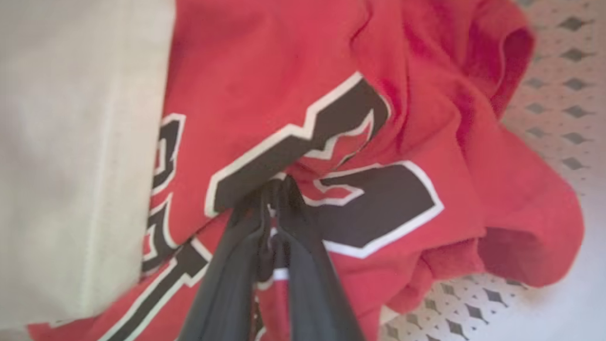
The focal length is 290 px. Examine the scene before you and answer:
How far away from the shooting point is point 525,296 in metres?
0.146

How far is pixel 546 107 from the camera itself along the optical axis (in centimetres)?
13.0

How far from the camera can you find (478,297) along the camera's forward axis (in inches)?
6.09

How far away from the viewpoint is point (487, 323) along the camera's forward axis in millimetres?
146

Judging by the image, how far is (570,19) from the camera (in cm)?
10.8

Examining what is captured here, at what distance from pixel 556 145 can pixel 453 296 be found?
0.089 metres

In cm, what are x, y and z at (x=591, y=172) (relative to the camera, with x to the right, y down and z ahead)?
(12.5, 0.1, 12.9)

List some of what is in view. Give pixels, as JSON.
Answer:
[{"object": "clothing", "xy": [270, 62]}]

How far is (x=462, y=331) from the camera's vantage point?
0.148 metres

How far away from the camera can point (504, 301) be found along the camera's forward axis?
14.9cm

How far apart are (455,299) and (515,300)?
26mm

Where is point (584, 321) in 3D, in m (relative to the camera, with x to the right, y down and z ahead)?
(0.120, 0.065, 0.130)

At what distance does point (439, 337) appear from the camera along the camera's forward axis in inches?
5.88
